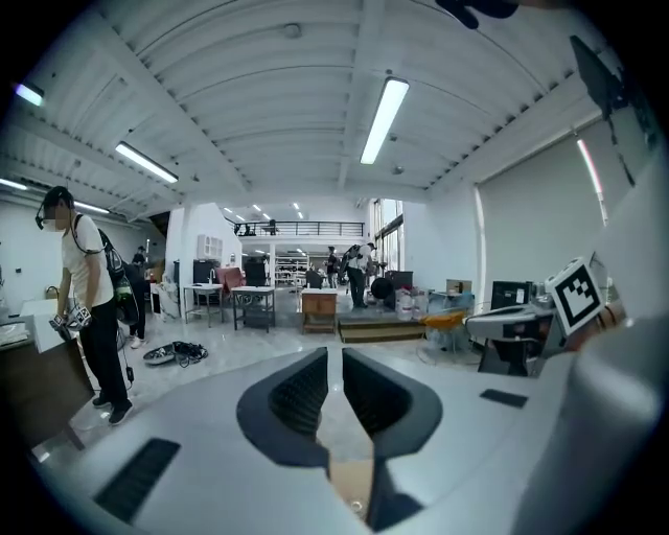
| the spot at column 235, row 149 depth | 175.9 centimetres |
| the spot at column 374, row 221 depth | 554.8 centimetres |
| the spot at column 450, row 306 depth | 183.5 centimetres |
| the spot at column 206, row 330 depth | 227.9 centimetres |
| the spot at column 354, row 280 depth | 342.3 centimetres |
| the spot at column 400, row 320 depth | 275.7 centimetres |
